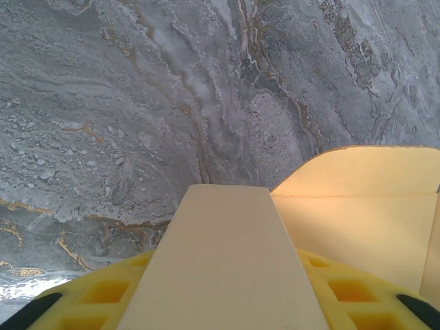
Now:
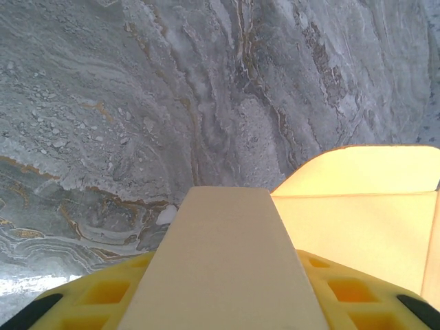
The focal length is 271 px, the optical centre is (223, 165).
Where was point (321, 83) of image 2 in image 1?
[347, 63]
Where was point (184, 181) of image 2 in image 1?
hidden
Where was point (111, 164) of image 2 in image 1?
[108, 189]
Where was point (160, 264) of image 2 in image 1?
on the gripper
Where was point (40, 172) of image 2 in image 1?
[31, 208]
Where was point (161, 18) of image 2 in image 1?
[145, 18]
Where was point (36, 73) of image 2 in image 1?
[8, 103]
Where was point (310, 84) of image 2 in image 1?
[334, 66]
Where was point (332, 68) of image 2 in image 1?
[360, 43]
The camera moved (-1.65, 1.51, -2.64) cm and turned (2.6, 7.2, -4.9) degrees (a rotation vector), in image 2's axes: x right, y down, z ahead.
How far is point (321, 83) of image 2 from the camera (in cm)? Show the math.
Same point in image 1: (347, 63)
Lens distortion: small
Corrected for the turn = (347, 63) rotated by (-2.6, -7.2, 4.9) degrees = (314, 90)
Parallax in x = 314 - 321 = -7 px, too small to triangulate
Estimated depth ≈ 31.8 cm
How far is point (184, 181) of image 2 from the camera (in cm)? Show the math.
Same point in image 1: hidden, so can't triangulate
Estimated depth ≈ 22.1 cm
